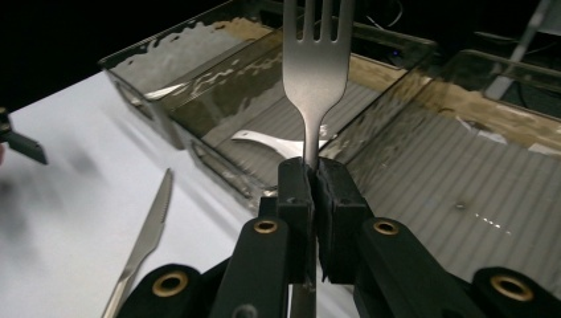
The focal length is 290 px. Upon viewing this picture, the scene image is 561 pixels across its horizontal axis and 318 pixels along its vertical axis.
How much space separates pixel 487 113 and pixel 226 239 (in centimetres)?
30.5

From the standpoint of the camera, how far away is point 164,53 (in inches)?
17.24

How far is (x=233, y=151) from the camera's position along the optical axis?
341 millimetres

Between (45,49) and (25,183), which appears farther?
(45,49)

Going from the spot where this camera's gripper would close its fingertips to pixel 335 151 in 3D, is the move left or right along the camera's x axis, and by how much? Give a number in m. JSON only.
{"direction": "right", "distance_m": 0.038}

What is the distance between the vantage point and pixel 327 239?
0.245 feet

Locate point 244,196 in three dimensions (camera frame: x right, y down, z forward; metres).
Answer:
(-0.032, 0.034, 0.261)

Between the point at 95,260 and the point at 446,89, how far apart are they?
1.327 feet

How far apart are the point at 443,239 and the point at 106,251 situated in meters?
0.307

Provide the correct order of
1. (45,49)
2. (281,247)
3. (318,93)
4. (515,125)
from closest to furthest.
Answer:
(281,247), (318,93), (515,125), (45,49)

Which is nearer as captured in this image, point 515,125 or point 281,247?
point 281,247

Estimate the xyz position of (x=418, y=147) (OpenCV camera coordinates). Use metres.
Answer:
(0.150, -0.012, 0.309)

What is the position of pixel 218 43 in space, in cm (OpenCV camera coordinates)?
(-10.6, -20.2, 49.9)

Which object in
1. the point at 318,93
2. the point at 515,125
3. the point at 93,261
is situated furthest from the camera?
the point at 515,125

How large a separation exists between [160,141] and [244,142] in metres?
0.114

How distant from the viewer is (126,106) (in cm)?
43.5

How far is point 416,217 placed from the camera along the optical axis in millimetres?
256

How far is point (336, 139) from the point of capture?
235 millimetres

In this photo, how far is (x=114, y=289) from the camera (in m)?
0.244

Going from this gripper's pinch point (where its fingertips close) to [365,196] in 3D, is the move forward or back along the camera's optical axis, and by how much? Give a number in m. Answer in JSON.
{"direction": "forward", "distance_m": 0.164}

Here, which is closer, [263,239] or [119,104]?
[263,239]

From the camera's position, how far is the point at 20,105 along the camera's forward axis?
1.654 feet

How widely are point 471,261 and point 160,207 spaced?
28.7 centimetres

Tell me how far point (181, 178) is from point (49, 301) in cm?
15.6

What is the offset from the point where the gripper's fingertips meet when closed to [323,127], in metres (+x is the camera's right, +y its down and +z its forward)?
(0.044, -0.044, 0.238)

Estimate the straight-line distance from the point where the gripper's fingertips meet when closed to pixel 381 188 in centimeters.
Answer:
19.2

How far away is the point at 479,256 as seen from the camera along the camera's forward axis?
228mm
